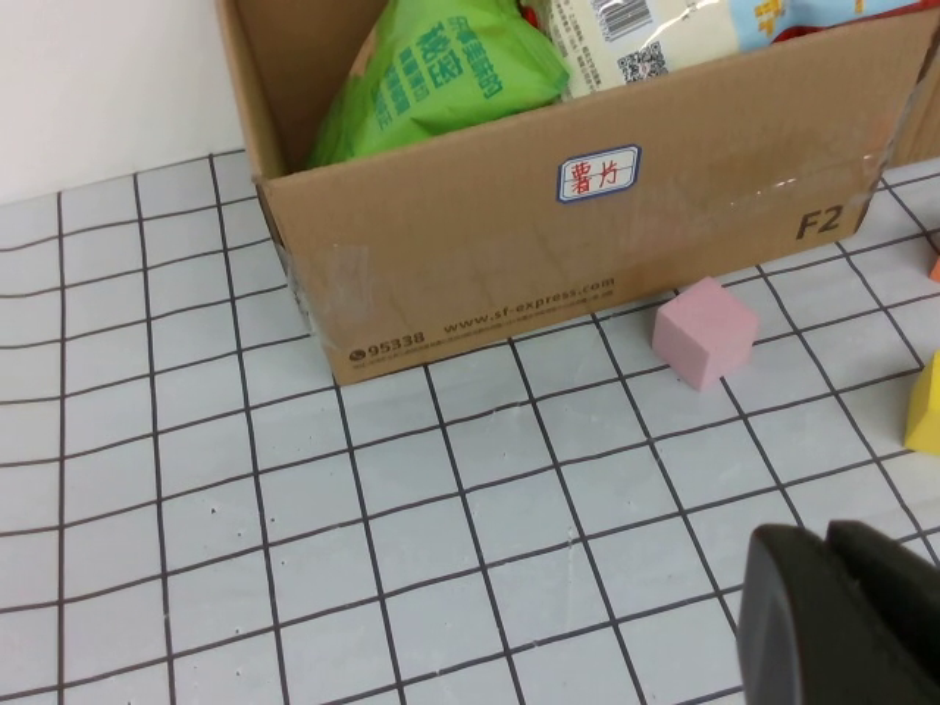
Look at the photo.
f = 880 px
1. How wide does the hand have to open to take the pink cube at (705, 332)?
(A) 35 mm (B) 25 mm (C) 49 mm (D) 18 mm
C
